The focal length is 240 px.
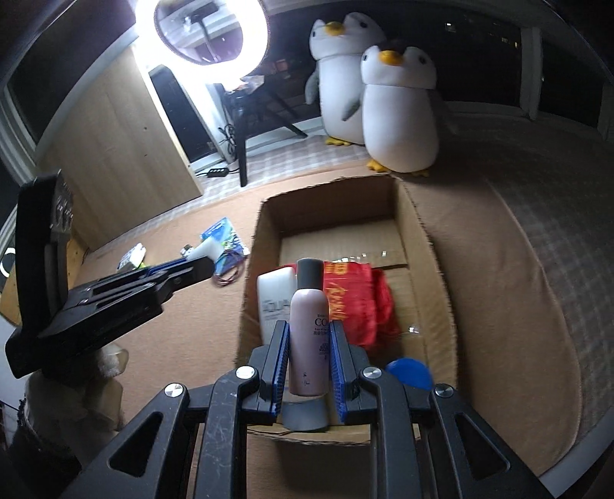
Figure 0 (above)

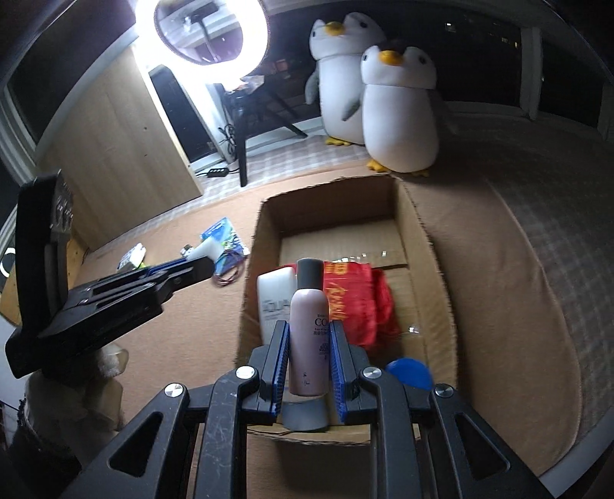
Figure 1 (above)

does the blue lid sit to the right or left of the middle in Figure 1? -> right
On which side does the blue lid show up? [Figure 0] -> right
